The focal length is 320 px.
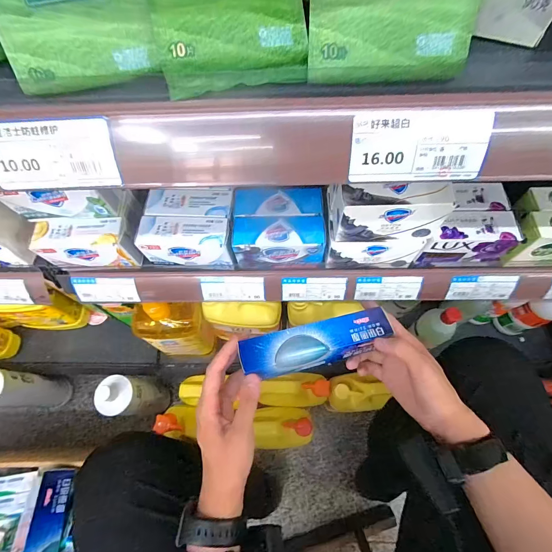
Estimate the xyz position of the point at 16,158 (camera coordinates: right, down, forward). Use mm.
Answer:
(-161, -72, 199)

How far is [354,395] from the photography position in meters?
0.65

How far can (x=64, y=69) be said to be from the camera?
0.583 ft

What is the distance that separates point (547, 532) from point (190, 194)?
0.48 meters

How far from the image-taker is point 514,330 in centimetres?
76.2

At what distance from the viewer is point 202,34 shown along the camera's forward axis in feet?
0.55

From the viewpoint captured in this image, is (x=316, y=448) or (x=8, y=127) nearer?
(x=8, y=127)

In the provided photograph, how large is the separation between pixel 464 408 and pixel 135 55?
1.367 feet

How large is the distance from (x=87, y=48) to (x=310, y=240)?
230mm

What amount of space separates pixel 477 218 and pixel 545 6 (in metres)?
0.19

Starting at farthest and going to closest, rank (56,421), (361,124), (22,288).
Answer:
(56,421) > (22,288) > (361,124)

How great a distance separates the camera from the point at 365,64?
0.17 meters

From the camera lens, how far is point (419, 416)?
37.0cm

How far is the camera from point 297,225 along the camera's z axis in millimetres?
343

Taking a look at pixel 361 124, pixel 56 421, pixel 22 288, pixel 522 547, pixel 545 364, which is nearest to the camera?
pixel 361 124

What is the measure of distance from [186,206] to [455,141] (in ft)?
0.90

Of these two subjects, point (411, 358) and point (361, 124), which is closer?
point (361, 124)

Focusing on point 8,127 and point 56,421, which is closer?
point 8,127

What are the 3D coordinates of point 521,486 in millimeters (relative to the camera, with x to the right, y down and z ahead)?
(238, 204, 312)

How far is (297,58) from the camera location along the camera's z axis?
0.573ft

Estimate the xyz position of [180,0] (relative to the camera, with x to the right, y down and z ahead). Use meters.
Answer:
(-0.048, -0.140, 0.163)

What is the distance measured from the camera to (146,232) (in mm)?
356

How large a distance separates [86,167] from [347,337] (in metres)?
0.30
